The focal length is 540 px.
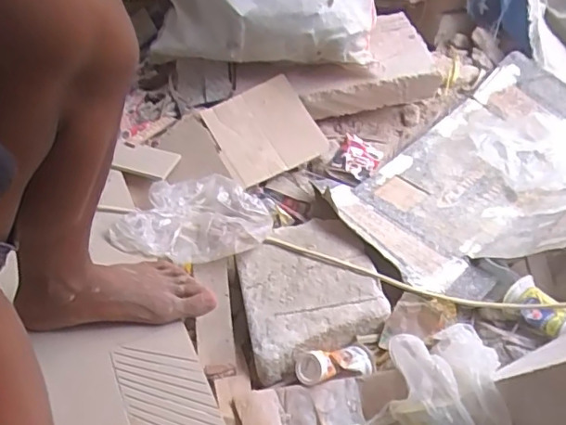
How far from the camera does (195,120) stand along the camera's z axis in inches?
40.67

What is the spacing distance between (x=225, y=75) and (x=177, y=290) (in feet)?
1.757

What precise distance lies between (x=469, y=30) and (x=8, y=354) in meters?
1.194

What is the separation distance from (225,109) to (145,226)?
12.24 inches

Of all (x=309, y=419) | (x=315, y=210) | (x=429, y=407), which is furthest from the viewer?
(x=315, y=210)

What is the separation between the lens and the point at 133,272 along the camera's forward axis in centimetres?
73.3

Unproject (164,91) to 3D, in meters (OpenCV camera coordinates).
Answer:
(-0.253, -0.258, 1.150)

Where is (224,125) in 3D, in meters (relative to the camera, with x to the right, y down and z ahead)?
(-0.112, -0.166, 1.028)

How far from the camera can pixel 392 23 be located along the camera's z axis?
109.8 cm

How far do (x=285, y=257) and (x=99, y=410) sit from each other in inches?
13.31

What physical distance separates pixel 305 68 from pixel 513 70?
1.454 ft

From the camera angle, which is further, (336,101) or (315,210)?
(336,101)

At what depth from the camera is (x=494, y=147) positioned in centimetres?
105.9

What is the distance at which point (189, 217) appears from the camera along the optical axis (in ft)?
2.950

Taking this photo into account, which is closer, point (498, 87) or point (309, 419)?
point (309, 419)

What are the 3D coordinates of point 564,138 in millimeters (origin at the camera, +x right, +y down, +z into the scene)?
(535, -140, 1024)

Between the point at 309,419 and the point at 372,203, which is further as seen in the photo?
the point at 372,203

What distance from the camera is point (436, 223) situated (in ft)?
3.073

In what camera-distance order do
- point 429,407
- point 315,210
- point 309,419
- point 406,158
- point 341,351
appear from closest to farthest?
point 429,407 → point 309,419 → point 341,351 → point 315,210 → point 406,158

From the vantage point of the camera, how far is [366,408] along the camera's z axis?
0.682 metres

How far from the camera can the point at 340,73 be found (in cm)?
103.7

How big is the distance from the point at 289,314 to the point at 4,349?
42.7cm

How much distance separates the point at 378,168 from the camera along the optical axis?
103.1 centimetres
